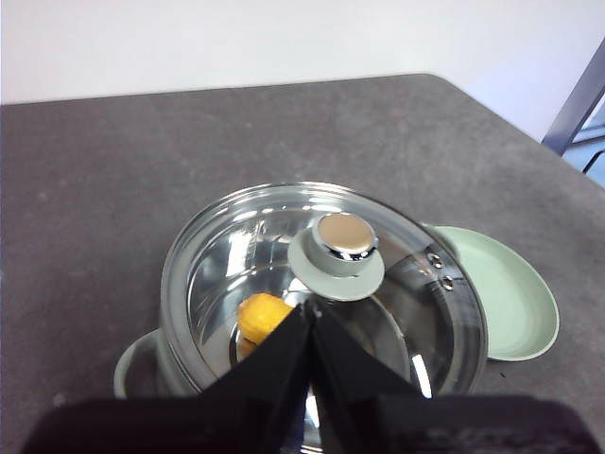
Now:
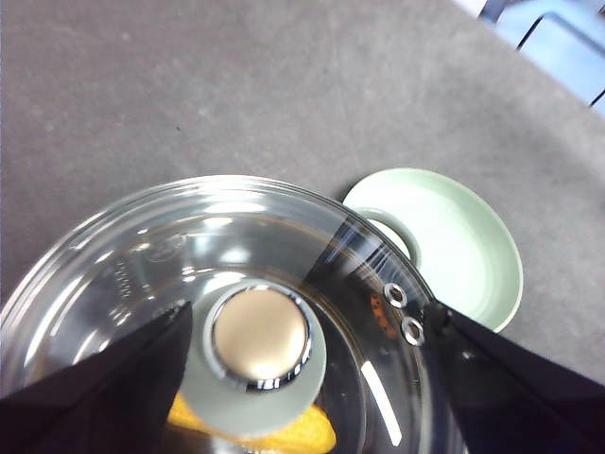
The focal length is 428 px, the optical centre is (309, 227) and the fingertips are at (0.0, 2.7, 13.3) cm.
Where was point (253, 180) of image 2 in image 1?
[342, 188]
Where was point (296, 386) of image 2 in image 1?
[364, 274]
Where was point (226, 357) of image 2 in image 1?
[326, 240]
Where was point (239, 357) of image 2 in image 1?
[333, 242]
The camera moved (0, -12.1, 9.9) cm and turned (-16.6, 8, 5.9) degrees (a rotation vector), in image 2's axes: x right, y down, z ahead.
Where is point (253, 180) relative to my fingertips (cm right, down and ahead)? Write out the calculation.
In image 1: (342, 188)
Lens distortion: small
With the camera's turn undone = (342, 188) rotated by (16.6, -8, -5.9) degrees = (271, 55)
Disparity in y = 55 − 180 = -125 px
Pixels from centre = 55 − 227 = -172 px
Depth = (focal length × move down − pixels from centre × move ahead) ÷ disparity = (428 × (-12.1) − (-172) × 9.9) ÷ (-125) = (-5178.8 − (-1702.8)) ÷ (-125) = -3476 ÷ (-125) = 27.8 cm
Right of the camera = (x − centre x) × depth ÷ focal length = (253 − 309) × 27.8 ÷ 428 = -3.6 cm
Down from the camera = (y − centre y) × depth ÷ focal length = (180 − 227) × 27.8 ÷ 428 = -3.1 cm
Offset = (right, down, depth) − fingertips = (-3.6, -3.1, 27.8) − (0.0, 2.7, 13.3) = (-3.6, -5.8, 14.5) cm
Would closing now pinch that exact spot? no
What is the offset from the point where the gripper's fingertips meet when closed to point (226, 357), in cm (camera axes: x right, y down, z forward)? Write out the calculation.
In image 1: (326, 240)
Lens distortion: small
With the camera's turn undone = (326, 240) rotated by (16.6, -8, -5.9) degrees = (260, 115)
Disparity in y = 115 − 357 = -242 px
Pixels from centre = 115 − 227 = -112 px
Depth = (focal length × move down − pixels from centre × move ahead) ÷ disparity = (428 × (-12.1) − (-112) × 9.9) ÷ (-242) = (-5178.8 − (-1108.8)) ÷ (-242) = -4070 ÷ (-242) = 16.8 cm
Right of the camera = (x − centre x) × depth ÷ focal length = (226 − 309) × 16.8 ÷ 428 = -3.3 cm
Down from the camera = (y − centre y) × depth ÷ focal length = (357 − 227) × 16.8 ÷ 428 = 5.1 cm
Offset = (right, down, depth) − fingertips = (-3.3, 5.1, 16.8) − (0.0, 2.7, 13.3) = (-3.3, 2.4, 3.5) cm
Would closing now pinch that exact spot? no
